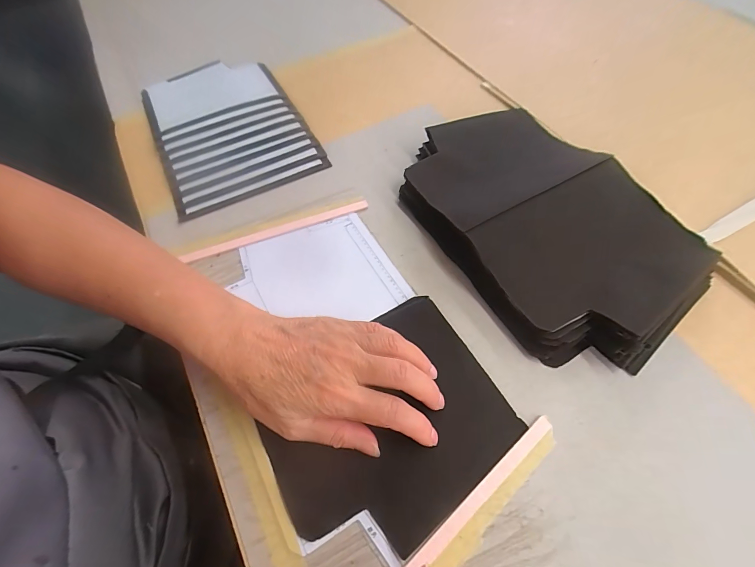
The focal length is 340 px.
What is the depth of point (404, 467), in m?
0.254
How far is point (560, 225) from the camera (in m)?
0.300
